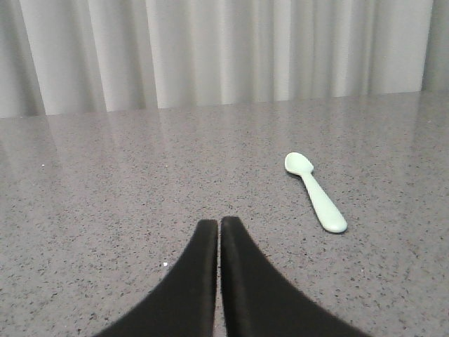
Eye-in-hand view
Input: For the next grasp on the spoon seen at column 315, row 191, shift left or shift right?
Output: From what I can see, right.
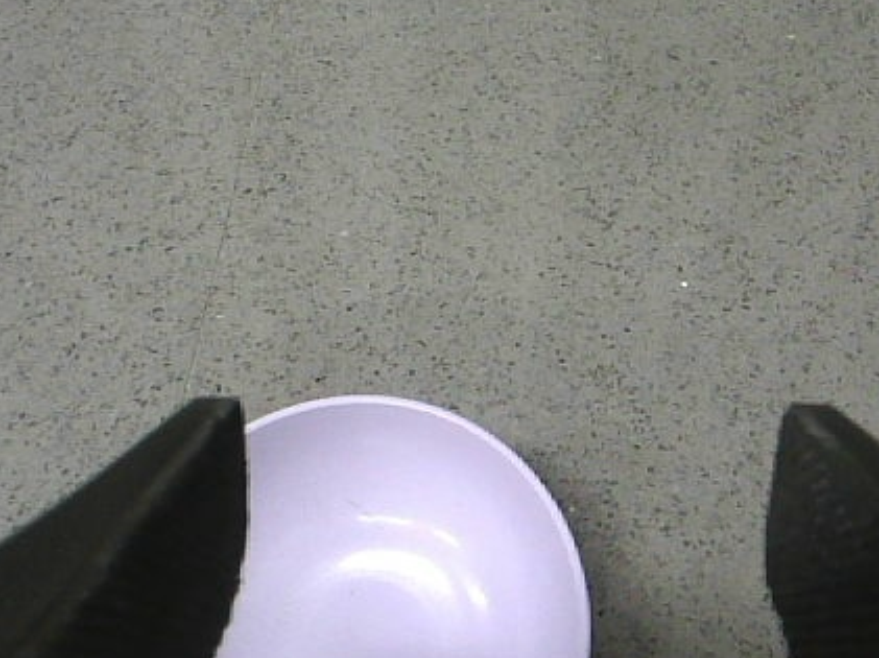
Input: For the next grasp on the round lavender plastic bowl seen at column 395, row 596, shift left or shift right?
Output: From what I can see, left.
